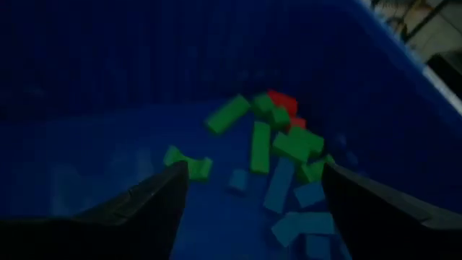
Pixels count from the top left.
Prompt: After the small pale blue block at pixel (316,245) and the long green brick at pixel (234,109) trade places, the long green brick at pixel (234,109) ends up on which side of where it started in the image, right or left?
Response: Right

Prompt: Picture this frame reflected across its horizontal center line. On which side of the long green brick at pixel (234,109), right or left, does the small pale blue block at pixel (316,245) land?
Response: Right

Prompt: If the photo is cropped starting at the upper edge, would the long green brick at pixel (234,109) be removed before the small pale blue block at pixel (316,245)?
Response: Yes

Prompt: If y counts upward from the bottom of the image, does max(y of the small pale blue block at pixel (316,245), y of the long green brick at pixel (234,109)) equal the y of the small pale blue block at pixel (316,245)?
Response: No

